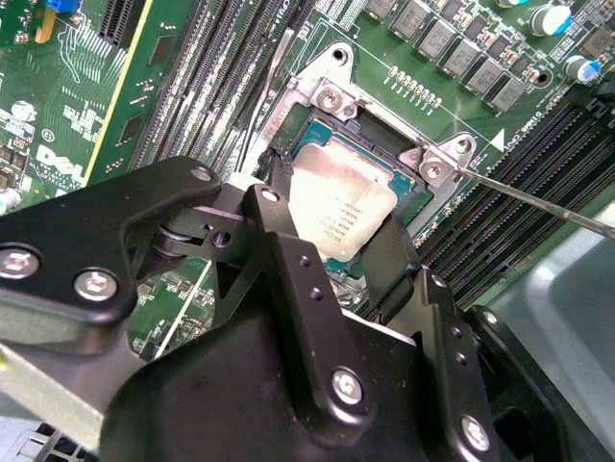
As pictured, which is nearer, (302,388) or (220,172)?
(302,388)

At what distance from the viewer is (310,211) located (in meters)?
0.150

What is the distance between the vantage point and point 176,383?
0.189ft

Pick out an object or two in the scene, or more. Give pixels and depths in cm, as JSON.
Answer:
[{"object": "cpu", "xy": [332, 202], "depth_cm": 14.7}, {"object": "motherboard socket", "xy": [365, 144], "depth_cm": 14.3}]

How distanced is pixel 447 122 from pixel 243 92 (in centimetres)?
7.5

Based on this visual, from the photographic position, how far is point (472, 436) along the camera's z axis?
0.069 metres

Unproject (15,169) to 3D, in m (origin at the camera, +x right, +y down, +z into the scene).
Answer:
(-0.126, -0.025, 0.163)

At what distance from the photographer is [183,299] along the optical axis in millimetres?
194

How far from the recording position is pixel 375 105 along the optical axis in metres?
0.136

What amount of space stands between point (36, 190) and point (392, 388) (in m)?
0.171

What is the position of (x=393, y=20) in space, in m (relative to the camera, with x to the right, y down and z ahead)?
(0.028, -0.067, 0.122)

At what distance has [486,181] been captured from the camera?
12.7 centimetres

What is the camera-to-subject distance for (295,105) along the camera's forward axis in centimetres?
13.9

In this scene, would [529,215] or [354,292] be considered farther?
[354,292]

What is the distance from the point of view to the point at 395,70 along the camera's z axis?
13.1cm

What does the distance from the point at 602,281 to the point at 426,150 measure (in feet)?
0.269

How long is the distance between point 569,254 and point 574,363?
47mm

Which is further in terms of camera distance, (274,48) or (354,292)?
(354,292)
